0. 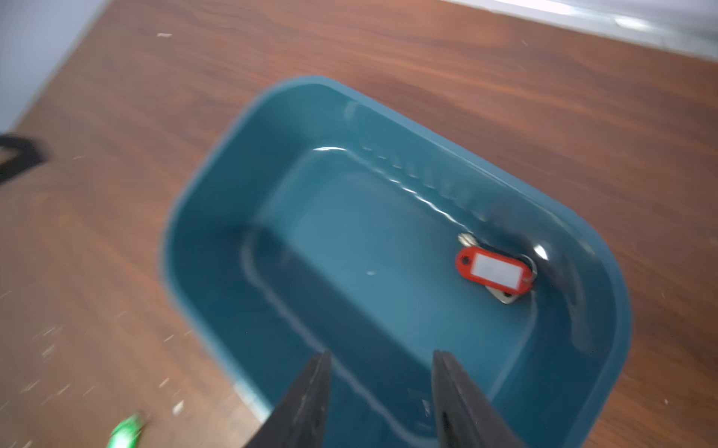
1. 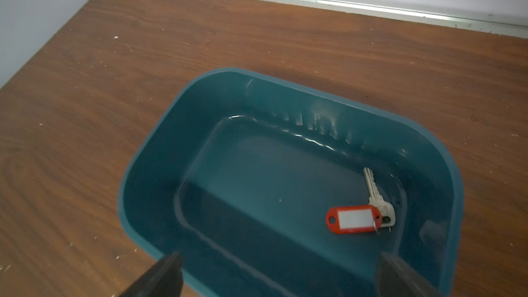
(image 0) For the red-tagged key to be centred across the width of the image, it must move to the left.
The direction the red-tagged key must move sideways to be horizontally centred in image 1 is left.
